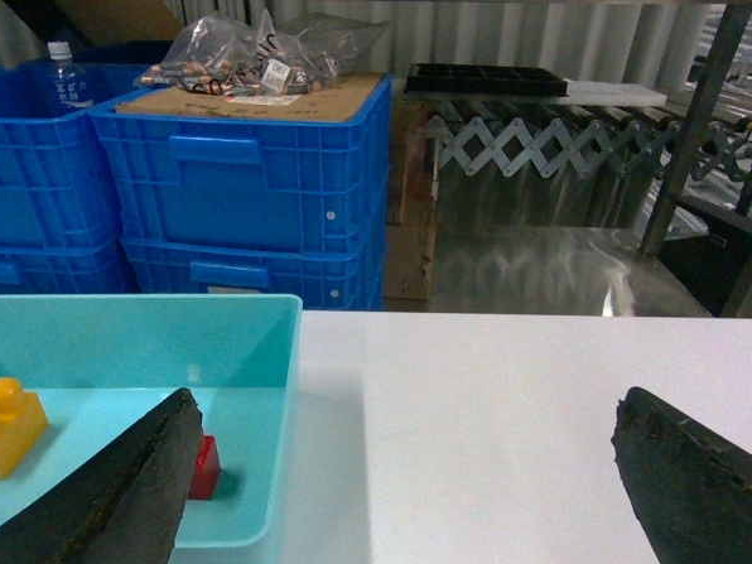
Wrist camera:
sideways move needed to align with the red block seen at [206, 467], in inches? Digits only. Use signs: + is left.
4.6
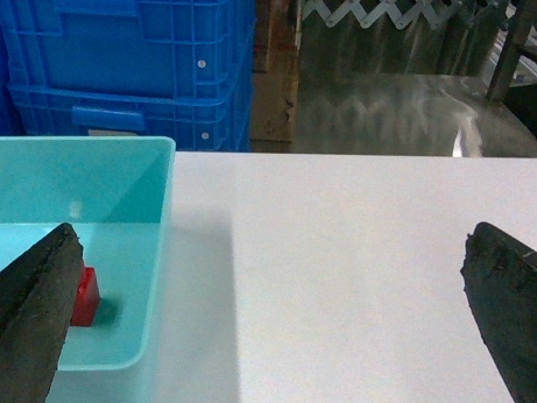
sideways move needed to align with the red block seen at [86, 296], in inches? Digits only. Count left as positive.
4.6
